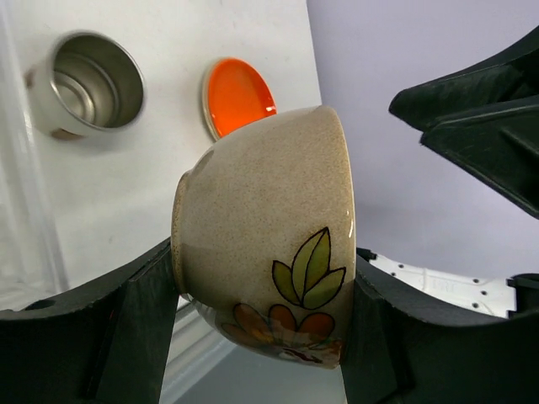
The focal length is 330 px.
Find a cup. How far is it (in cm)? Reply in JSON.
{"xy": [264, 222], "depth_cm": 10.3}
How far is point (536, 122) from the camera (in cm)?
15.0
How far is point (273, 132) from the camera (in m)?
0.118
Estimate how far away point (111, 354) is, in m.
0.079
